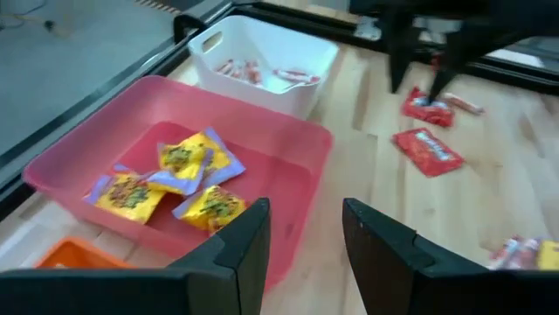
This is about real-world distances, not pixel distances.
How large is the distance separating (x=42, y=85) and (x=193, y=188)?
2085mm

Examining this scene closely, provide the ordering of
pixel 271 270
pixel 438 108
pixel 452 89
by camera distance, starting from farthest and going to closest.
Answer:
1. pixel 452 89
2. pixel 438 108
3. pixel 271 270

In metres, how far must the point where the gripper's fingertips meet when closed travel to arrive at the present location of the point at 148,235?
0.18

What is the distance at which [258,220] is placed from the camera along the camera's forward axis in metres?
0.08

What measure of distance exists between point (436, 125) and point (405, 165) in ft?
0.41

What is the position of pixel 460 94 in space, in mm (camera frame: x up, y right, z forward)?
(127, 342, 538)

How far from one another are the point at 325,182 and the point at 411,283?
0.30 metres

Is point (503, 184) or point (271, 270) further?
point (503, 184)

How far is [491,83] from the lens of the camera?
0.58 m

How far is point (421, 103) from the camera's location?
0.48 m

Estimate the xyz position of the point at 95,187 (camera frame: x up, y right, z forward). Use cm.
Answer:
(-3.0, -20.3, 30.5)

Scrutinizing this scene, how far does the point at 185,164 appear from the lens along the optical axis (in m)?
0.32

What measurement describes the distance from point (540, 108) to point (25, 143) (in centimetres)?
204.5

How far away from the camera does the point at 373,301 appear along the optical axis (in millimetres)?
79

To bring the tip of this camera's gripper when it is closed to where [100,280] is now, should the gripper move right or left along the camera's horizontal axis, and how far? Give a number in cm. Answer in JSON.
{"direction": "left", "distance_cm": 3.3}

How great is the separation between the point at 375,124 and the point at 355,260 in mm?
389

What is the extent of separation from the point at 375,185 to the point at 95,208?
1.011ft

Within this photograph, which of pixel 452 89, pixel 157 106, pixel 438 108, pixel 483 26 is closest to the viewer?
pixel 483 26

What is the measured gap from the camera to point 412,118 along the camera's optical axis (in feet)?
1.55

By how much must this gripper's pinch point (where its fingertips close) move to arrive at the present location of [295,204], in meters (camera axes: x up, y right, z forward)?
(-0.033, 0.006, 0.226)

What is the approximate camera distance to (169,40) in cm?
222.9

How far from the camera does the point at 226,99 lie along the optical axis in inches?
13.63

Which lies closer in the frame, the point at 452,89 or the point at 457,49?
the point at 457,49

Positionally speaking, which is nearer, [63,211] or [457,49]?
[457,49]

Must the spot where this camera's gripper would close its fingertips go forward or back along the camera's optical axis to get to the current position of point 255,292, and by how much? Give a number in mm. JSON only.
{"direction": "back", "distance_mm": 33}

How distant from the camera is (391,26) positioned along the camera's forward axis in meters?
0.28

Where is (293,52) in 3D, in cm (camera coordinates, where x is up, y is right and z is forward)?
(17.9, 2.0, 47.4)
